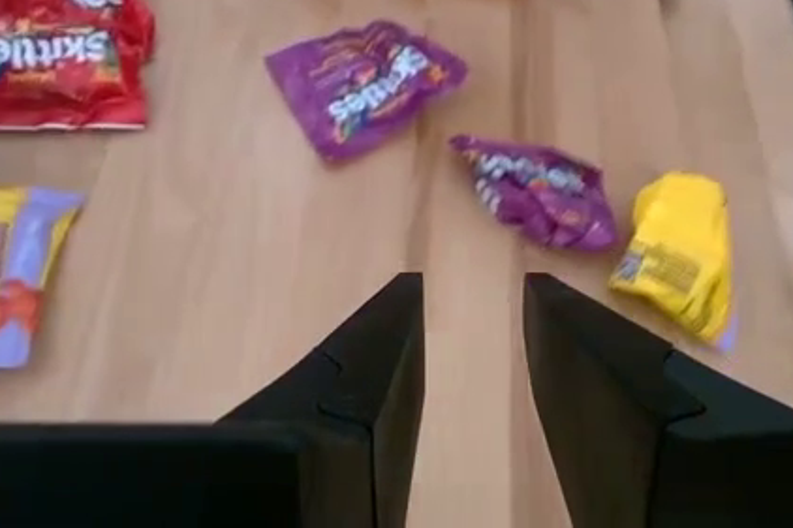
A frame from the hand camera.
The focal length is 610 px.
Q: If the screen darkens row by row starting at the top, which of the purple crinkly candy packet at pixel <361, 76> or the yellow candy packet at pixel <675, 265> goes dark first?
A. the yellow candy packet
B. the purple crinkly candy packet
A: B.
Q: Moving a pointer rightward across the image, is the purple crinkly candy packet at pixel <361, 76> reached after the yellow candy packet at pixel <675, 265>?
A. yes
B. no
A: B.
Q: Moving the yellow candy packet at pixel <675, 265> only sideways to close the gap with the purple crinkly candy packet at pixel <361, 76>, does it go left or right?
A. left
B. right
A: A.
